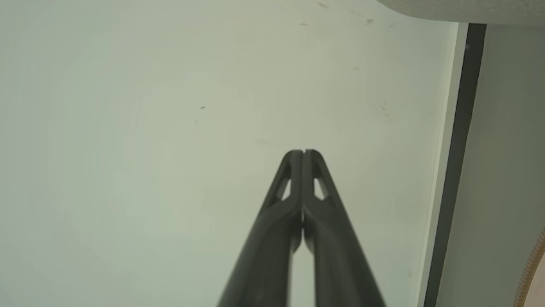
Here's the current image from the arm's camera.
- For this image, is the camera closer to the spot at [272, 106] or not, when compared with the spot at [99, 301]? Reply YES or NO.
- YES.
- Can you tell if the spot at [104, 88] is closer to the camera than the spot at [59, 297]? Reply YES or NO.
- YES.
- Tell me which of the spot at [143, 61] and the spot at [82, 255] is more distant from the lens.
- The spot at [82, 255].
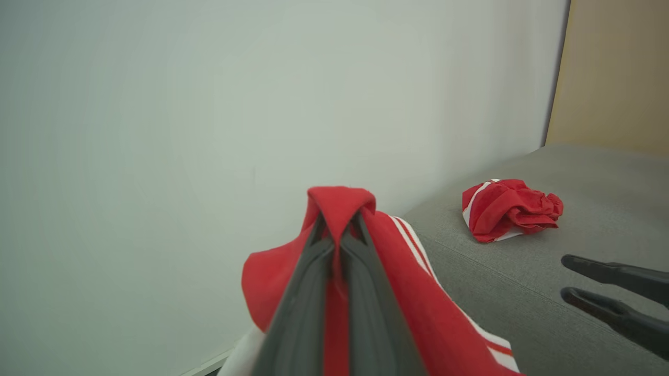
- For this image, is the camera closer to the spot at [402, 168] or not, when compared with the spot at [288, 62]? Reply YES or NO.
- NO.
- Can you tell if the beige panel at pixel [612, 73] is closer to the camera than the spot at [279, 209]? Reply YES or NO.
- NO.
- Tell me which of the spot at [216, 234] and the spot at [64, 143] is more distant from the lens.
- The spot at [216, 234].
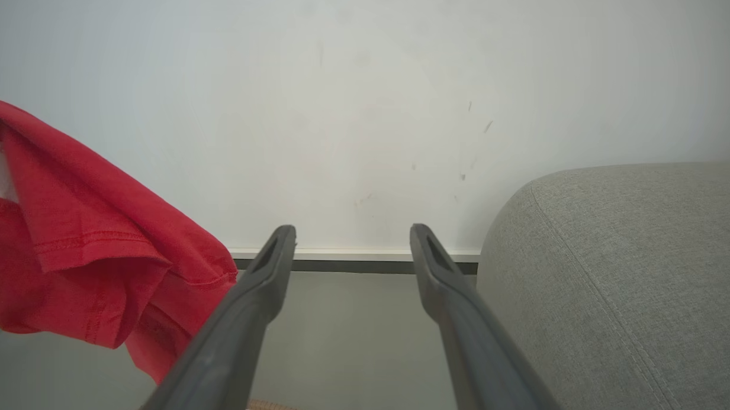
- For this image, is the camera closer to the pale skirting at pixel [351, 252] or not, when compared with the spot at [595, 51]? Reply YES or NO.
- NO.
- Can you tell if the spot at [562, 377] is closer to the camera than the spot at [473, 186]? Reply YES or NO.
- YES.
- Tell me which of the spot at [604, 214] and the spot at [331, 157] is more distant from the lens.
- The spot at [331, 157].
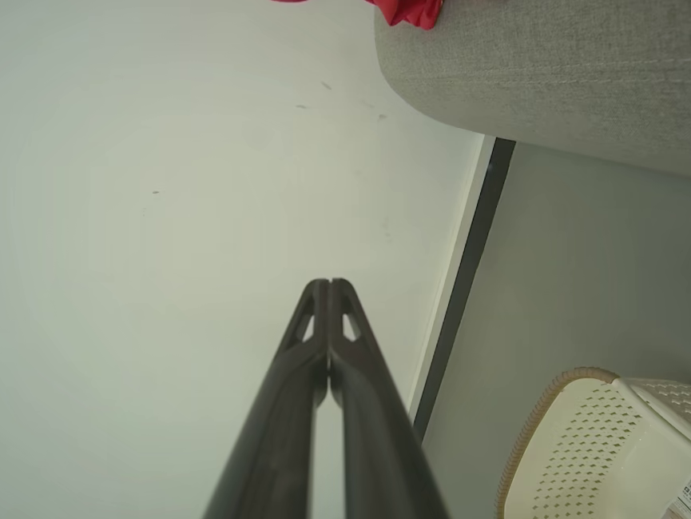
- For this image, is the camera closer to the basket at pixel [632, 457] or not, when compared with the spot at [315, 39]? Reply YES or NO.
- YES.
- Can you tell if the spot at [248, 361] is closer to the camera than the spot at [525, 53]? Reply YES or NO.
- NO.
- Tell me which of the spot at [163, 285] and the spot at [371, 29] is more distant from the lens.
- The spot at [163, 285].
